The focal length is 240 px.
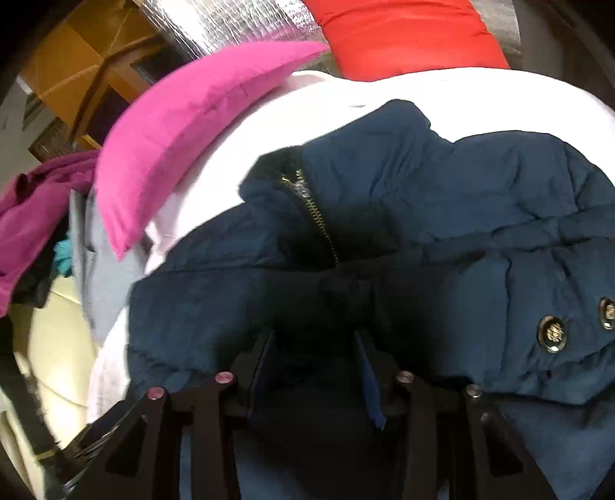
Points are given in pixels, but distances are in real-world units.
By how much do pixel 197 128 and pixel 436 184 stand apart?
27.6 centimetres

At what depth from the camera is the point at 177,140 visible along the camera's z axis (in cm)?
22.5

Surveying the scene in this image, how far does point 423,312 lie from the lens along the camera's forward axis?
100 mm

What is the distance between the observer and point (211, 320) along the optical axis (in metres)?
0.15

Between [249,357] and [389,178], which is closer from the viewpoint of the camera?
[249,357]

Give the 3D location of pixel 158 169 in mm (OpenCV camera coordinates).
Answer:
(-196, -128, 235)

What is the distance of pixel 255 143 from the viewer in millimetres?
281

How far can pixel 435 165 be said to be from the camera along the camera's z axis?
13.4cm

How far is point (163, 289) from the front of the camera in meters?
0.20

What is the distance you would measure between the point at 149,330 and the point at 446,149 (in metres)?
0.30

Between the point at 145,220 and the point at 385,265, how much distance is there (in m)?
0.32

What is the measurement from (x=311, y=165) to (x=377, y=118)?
0.07 meters

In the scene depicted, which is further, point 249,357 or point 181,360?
point 181,360

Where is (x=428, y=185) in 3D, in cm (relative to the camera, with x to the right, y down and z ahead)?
(7.6, -5.4, 13.3)

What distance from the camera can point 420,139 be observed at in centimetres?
14.5

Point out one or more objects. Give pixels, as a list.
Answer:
- purple garment [34, 215]

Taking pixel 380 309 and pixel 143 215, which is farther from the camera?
pixel 143 215

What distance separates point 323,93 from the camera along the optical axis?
28.1 cm
